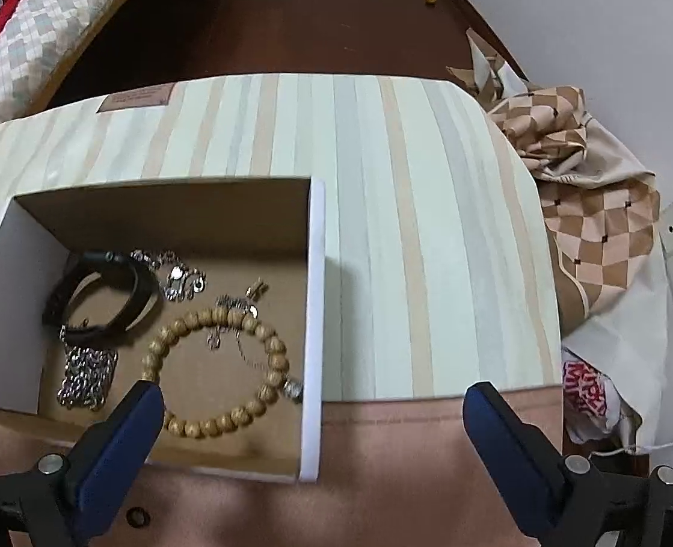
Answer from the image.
The difference in camera distance, the point at <445, 57> minus the cardboard box located at <316, 293>, is 91.1 centimeters.
The actual distance between the point at <326, 62> and the cardboard box located at <316, 293> is close to 106.3 centimeters.
Depth-wise, of the point at <133, 129> and the point at <456, 328>, the nearer is the point at <456, 328>.
Of the two, the point at <364, 17> and the point at <582, 146>, the farther is the point at <364, 17>.
